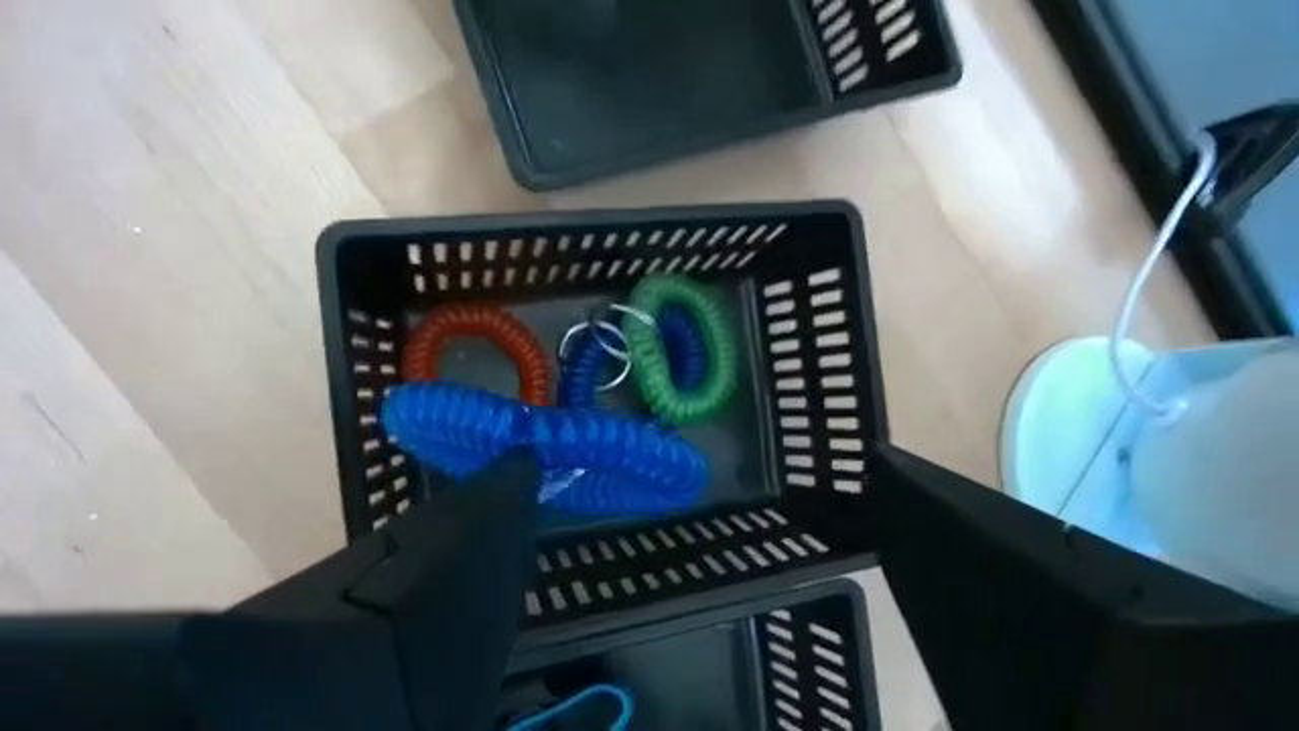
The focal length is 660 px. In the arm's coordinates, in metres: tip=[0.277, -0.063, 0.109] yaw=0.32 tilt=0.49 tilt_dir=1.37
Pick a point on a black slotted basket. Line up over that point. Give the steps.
Black slotted basket: pixel (630, 82)
Going straight down, the gripper lands at: (585, 438)
Gap right in the image: about 0.014 m
Gap up in the image: about 0.129 m
Image right, in the arm's axes = (cos(yaw), sin(yaw)) = (cos(0.32), sin(0.32)) = (0.949, 0.315)
Image up, in the arm's axes = (-sin(yaw), cos(yaw)) = (-0.315, 0.949)
Move = gap right * image right + gap up * image up = 0.014 * (0.949, 0.315) + 0.129 * (-0.315, 0.949) = (-0.027, 0.127) m
New position = tip + move = (0.277, -0.063) + (-0.027, 0.127) = (0.250, 0.064) m
Distance to move = sqrt((-0.027)^2 + 0.127^2) = 0.130 m
Lined up already (within 0.02 m)? 0.130 >= 0.02, so no
